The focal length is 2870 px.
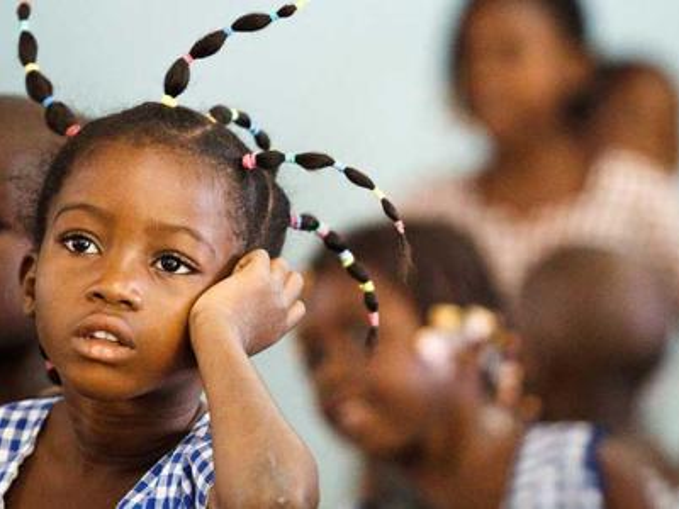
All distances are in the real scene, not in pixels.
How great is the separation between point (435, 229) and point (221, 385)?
2.81 meters

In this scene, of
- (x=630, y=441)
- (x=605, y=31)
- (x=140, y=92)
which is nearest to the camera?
(x=630, y=441)

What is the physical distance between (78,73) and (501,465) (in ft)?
8.08

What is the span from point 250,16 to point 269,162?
21 centimetres

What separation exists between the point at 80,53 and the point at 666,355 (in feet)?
5.78

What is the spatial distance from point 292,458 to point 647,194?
5.51 m

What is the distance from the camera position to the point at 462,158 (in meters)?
8.51

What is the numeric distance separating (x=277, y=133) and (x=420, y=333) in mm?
2554

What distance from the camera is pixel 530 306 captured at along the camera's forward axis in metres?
6.37

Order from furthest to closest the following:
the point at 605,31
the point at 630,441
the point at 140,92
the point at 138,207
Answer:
the point at 605,31 > the point at 140,92 > the point at 630,441 > the point at 138,207

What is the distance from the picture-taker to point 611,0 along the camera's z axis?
8783 millimetres

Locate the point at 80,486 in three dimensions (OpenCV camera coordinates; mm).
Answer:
(-314, 281, 3491)

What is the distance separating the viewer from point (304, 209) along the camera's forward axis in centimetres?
792

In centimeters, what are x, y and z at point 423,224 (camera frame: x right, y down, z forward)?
(17, -6, 593)

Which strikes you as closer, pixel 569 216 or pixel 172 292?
pixel 172 292

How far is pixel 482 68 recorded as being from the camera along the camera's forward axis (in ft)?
27.8

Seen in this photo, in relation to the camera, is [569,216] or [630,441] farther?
[569,216]

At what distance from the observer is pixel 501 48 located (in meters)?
8.49

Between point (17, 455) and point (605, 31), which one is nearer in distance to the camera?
point (17, 455)

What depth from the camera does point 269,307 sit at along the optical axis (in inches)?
132

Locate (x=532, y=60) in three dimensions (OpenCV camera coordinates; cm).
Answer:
(57, -58, 853)

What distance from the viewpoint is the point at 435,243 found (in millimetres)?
5795

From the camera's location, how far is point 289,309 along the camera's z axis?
136 inches
